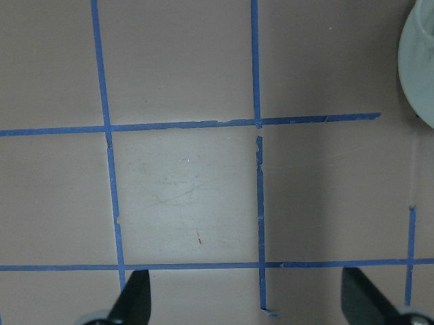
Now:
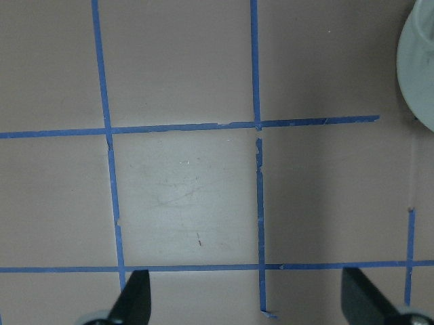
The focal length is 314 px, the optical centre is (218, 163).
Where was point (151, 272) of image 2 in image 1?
[151, 270]
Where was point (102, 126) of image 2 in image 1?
[102, 124]
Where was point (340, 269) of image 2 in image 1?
[340, 267]
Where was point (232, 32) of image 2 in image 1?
[233, 29]
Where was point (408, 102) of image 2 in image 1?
[409, 100]
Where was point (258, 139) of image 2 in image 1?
[258, 137]
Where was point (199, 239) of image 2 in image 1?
[198, 237]
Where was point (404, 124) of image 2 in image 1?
[405, 121]
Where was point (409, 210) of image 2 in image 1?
[410, 208]
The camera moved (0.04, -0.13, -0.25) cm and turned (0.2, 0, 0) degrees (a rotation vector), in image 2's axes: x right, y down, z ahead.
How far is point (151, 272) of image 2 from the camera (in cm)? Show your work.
Match in image 1: (151, 270)
Lens distortion: small
With the camera's turn undone = (151, 270) rotated by (-0.2, 0, 0) degrees = (151, 271)
Parallax in y = 271 - 272 = -1 px, too small to triangulate
Depth ≈ 53.7 cm
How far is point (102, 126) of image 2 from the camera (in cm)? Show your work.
Match in image 1: (102, 124)
Lens distortion: small
With the camera's turn undone = (102, 124) rotated by (-0.2, 0, 0) degrees = (102, 125)
Parallax in y = 125 - 126 = -1 px, too small to triangulate
Depth ≈ 50.0 cm
